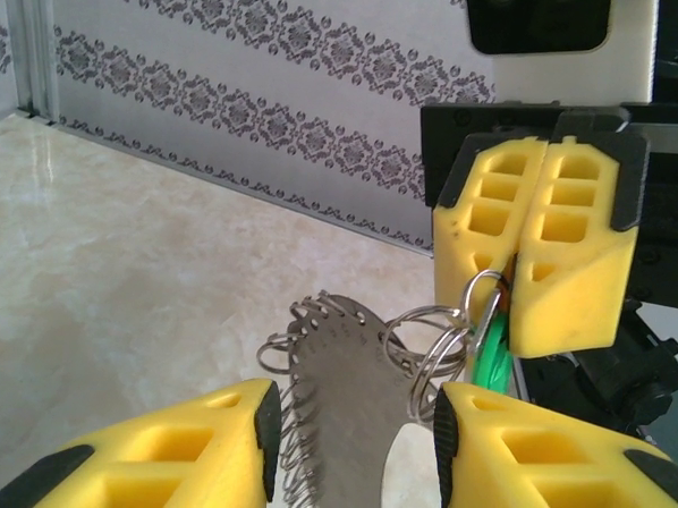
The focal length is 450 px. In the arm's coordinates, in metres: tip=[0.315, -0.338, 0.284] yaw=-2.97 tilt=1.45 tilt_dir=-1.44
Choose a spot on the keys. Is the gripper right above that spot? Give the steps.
Keys: pixel (493, 361)
Where the gripper would land: below the image
Error right in the image ≈ 0.032 m
Error up in the image ≈ 0.013 m
Image right, in the arm's axes = (cos(yaw), sin(yaw)) = (cos(-2.97), sin(-2.97)) = (-0.985, -0.171)
Image up, in the arm's axes = (-sin(yaw), cos(yaw)) = (0.171, -0.985)
Move = error right × image right + error up × image up = 0.032 × (-0.985, -0.171) + 0.013 × (0.171, -0.985) = (-0.029, -0.018) m
Goal = tip + move = (0.315, -0.338) + (-0.029, -0.018) = (0.286, -0.356) m
Distance to move = √((-0.029)² + (-0.018)²) = 0.034 m
Lined up (within 0.02 m)? 0.034 ≥ 0.02, so no
